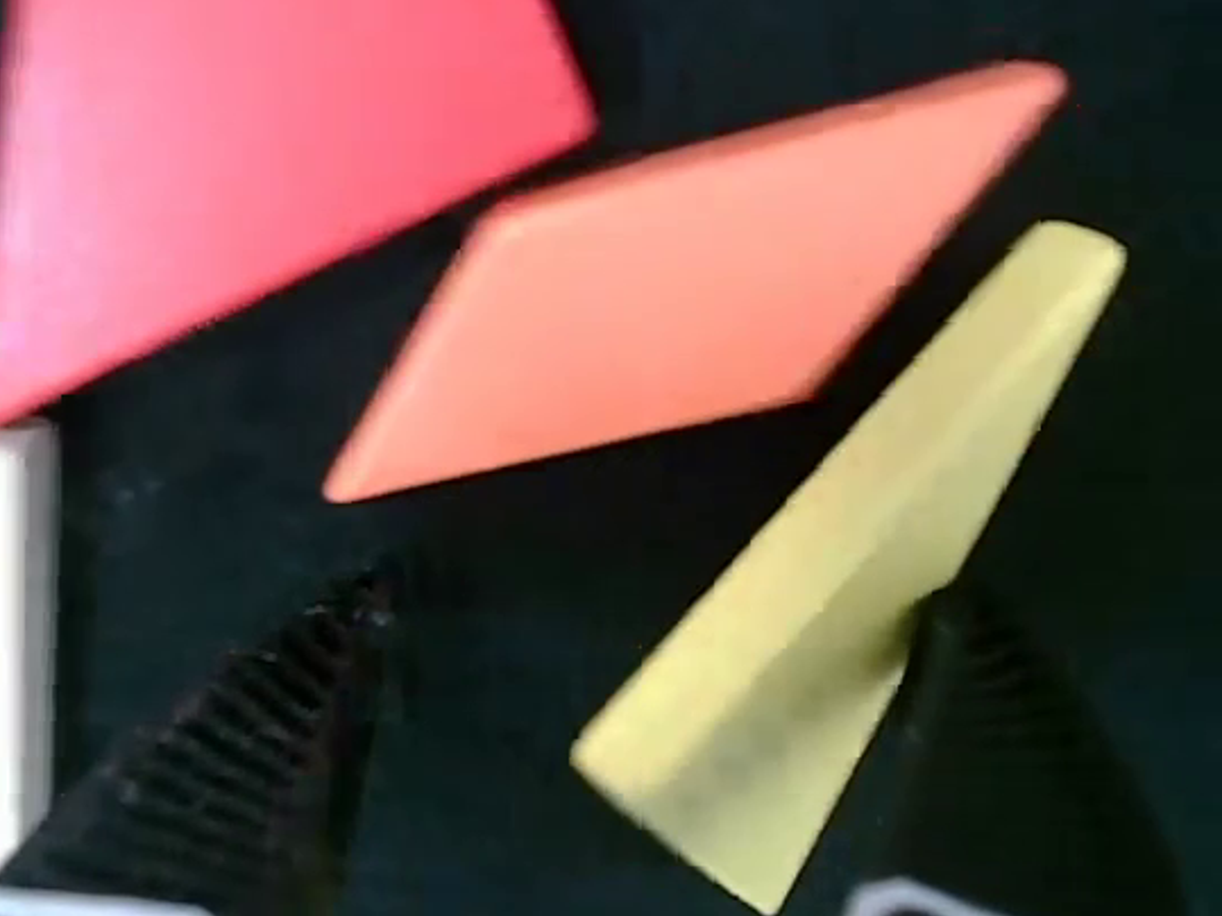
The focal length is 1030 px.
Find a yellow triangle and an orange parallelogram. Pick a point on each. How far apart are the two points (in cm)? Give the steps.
Yellow triangle: at (851, 581), depth ≈ 9.5 cm
Orange parallelogram: at (701, 277), depth ≈ 9.5 cm
Gap across the image ≈ 3.1 cm
Depth gap = 9.5 − 9.5 = 0.0 cm
Total distance = √(gap across the image² + depth gap²) = √(3.1² + 0.0²) = 3.1 cm
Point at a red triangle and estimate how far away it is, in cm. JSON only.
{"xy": [250, 128], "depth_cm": 9.0}
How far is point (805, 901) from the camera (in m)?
0.145
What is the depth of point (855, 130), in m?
0.089
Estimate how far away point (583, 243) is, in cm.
9.2
